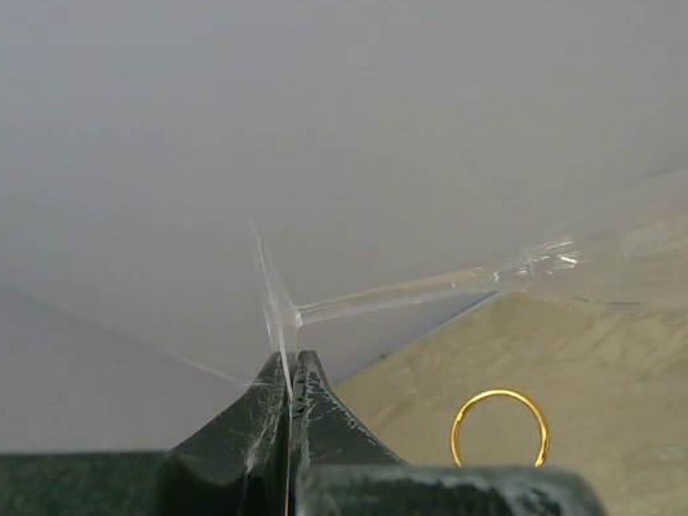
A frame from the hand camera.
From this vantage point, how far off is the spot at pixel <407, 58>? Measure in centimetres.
40.8
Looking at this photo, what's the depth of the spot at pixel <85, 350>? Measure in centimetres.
53.2
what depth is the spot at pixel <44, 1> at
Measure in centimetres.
33.2
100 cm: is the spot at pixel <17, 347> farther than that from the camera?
nope
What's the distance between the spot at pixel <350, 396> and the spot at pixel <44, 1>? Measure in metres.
0.565
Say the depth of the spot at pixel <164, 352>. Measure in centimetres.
62.1
